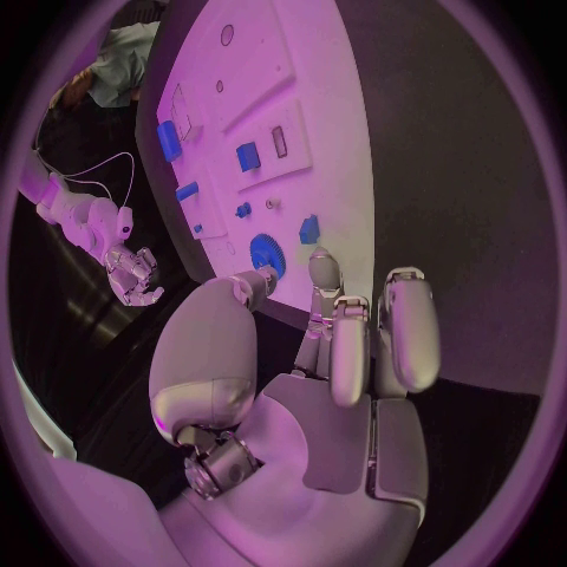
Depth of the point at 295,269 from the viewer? 22.6 centimeters
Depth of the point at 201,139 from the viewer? 19.0 centimeters
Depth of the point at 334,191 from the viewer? 13.7 centimeters
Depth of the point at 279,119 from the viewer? 11.9 centimeters
